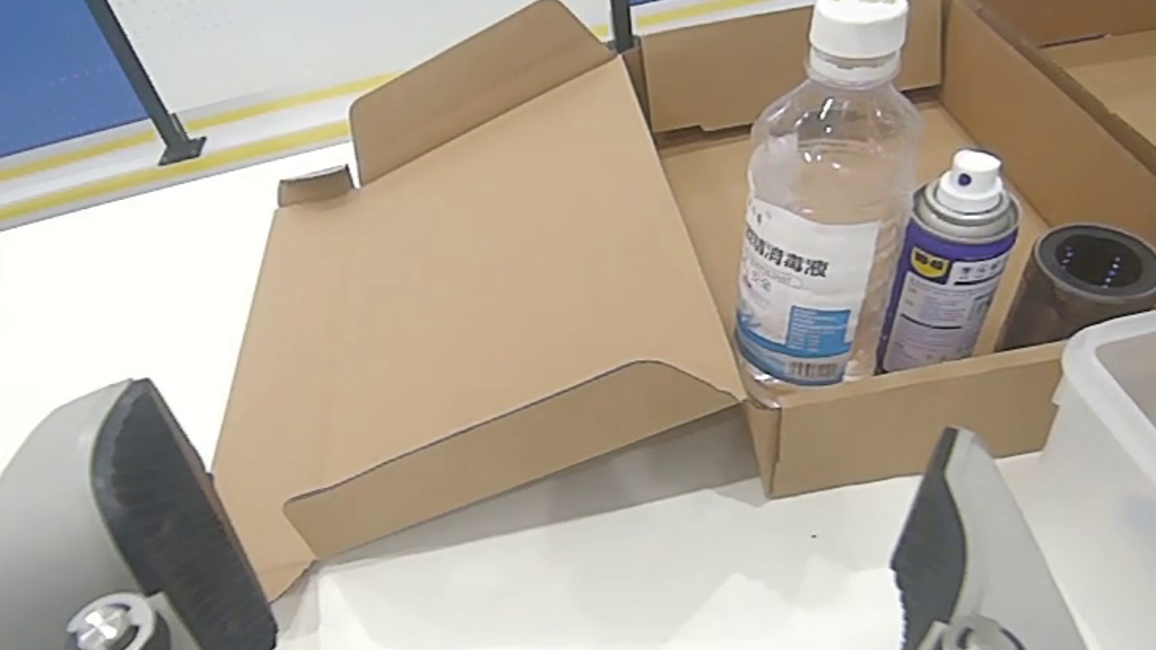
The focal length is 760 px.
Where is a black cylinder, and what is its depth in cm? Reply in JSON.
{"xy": [1084, 274], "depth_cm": 31.7}
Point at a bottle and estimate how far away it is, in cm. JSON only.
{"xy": [840, 142], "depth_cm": 26.7}
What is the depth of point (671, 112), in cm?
51.3
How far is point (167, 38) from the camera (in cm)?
223.3
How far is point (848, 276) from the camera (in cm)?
29.4
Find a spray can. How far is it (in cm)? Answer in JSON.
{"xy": [966, 217], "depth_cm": 29.4}
